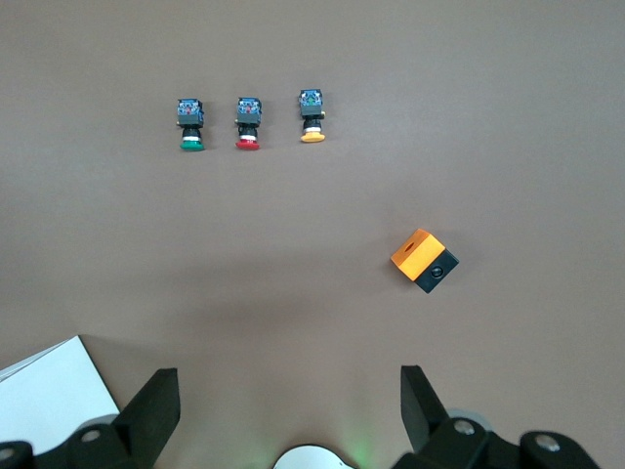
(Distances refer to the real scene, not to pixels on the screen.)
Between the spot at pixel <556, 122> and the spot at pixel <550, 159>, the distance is 61 millimeters.
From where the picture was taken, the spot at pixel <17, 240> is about 675 millimeters away.
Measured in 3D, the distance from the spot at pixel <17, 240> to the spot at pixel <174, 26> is 470 millimeters.
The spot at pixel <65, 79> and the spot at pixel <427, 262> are 669 millimeters apart.
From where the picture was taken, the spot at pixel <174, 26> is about 615 millimeters away.
